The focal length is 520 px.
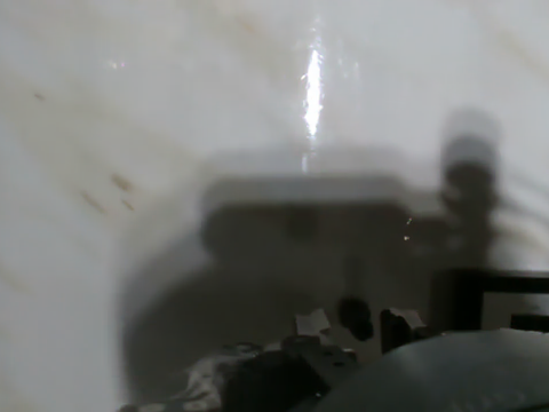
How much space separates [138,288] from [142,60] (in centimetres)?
10.9

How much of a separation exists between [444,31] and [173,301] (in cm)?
18.0

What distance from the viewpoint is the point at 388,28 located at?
9.45 inches

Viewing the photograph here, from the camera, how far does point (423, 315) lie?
0.254 m

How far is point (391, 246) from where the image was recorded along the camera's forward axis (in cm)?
25.0

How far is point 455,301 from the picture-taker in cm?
25.2

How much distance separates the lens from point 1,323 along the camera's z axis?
25.3 centimetres

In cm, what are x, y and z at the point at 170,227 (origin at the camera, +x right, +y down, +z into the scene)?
(-5.0, 1.0, 24.9)

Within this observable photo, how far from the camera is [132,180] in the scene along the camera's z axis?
246 millimetres

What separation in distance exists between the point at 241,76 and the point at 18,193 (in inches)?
4.74

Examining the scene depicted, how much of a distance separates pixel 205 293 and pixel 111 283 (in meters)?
0.046

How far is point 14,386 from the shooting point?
256 millimetres

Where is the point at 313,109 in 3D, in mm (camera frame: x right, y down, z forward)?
(18, -45, 243)

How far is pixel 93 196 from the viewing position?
24.7 centimetres

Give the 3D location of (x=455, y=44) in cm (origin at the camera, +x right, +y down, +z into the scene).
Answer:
(8.3, -7.4, 24.1)

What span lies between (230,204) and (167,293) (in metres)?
0.054

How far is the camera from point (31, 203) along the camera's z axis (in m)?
0.247

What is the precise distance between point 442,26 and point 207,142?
0.120 m
